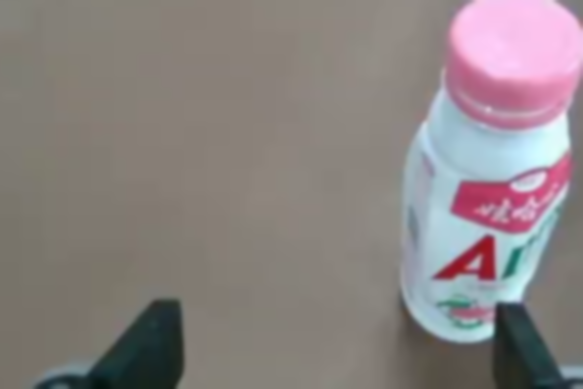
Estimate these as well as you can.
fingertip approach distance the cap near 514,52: 13 mm.
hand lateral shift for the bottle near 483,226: Right 48 mm.
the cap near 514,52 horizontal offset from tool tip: Right 48 mm.
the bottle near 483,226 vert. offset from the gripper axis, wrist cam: Up 10 mm.
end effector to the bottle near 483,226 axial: 48 mm.
